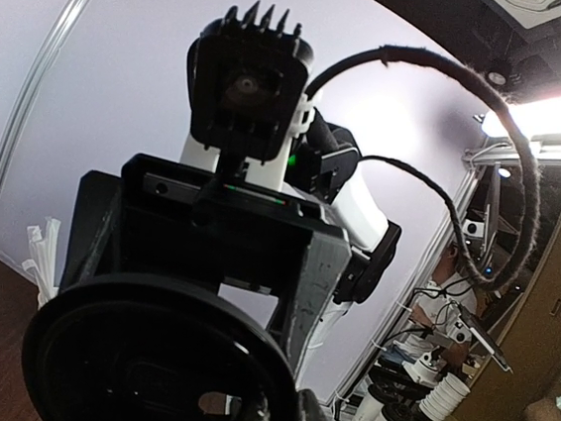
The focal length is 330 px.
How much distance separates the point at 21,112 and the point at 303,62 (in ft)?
2.728

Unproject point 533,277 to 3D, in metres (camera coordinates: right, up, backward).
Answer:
(2.158, -0.538, -2.238)

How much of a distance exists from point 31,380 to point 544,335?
295.5 cm

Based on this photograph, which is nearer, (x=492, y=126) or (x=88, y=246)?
(x=88, y=246)

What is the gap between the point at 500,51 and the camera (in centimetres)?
159.9

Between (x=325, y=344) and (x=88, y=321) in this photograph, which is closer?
(x=88, y=321)

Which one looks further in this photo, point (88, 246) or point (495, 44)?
point (495, 44)

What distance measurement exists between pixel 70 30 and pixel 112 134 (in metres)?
0.307

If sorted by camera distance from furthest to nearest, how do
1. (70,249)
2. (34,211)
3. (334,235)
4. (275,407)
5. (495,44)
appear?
(495,44) > (34,211) > (334,235) > (70,249) > (275,407)

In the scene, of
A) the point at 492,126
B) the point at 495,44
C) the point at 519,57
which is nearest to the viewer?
the point at 492,126

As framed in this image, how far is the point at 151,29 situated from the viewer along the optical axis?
25.04 inches

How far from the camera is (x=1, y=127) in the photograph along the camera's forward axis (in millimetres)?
579

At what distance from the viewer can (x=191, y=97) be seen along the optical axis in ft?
0.354

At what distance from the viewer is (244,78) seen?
0.319 ft

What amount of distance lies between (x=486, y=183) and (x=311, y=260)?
2.362 ft

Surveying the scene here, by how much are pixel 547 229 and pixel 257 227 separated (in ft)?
10.860

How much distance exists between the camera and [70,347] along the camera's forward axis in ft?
0.277

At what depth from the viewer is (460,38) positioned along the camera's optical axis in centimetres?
164.6

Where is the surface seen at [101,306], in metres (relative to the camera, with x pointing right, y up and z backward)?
(-0.045, -0.024, -0.073)

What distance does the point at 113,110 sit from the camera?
25.51 inches

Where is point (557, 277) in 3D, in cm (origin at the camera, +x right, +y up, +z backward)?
(224.0, -50.4, -201.5)

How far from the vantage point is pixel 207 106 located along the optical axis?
0.351ft

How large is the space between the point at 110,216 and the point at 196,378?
70 mm
